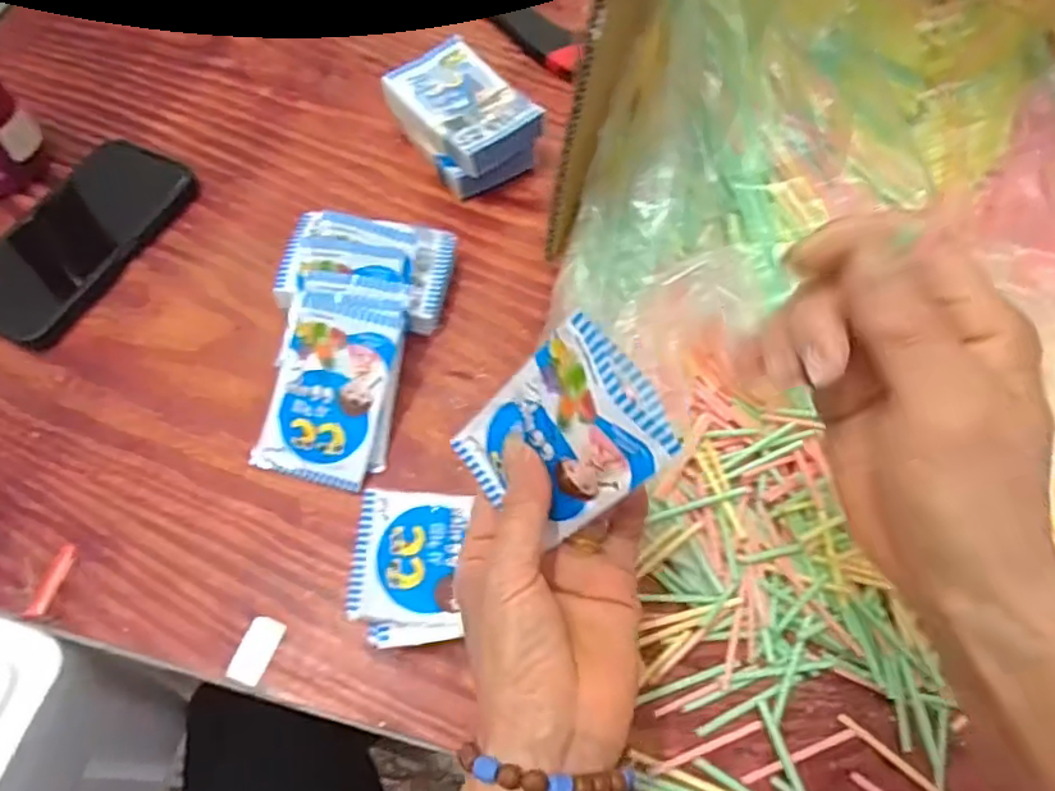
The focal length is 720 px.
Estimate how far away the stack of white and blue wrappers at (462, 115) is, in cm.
53.4
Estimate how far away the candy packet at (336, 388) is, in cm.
42.2
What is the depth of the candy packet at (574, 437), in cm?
29.2
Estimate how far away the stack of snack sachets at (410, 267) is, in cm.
46.6
